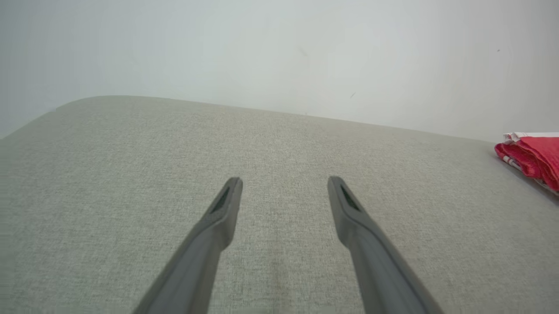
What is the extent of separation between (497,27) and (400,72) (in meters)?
0.277

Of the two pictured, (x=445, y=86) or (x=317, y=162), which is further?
(x=445, y=86)

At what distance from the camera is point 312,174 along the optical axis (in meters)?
0.252

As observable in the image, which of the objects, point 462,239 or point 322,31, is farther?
point 322,31

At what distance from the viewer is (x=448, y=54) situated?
1.880ft

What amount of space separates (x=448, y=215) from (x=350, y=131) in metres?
0.201

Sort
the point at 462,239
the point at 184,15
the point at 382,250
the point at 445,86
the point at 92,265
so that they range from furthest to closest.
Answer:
the point at 445,86 > the point at 184,15 > the point at 462,239 > the point at 92,265 > the point at 382,250

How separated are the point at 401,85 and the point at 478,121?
34.4 centimetres

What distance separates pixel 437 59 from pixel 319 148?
0.550 meters

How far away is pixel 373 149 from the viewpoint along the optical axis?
33.0 cm

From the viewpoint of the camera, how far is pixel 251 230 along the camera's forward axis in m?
0.185

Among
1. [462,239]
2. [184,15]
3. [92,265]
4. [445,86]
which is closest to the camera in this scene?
[92,265]

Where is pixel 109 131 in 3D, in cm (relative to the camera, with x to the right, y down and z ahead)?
(-22.5, -4.7, 27.6)

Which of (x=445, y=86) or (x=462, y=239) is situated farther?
(x=445, y=86)

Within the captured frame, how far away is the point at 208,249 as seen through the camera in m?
0.069

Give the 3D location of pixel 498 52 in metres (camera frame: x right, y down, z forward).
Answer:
(0.632, -0.330, 0.574)

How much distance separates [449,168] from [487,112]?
592mm

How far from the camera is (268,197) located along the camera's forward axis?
0.215 m

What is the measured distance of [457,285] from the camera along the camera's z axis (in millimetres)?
176

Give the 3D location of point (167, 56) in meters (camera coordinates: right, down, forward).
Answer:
(-0.285, -0.282, 0.534)

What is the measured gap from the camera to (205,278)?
0.064 meters

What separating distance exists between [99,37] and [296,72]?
1.633ft

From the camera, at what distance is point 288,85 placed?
59.8cm
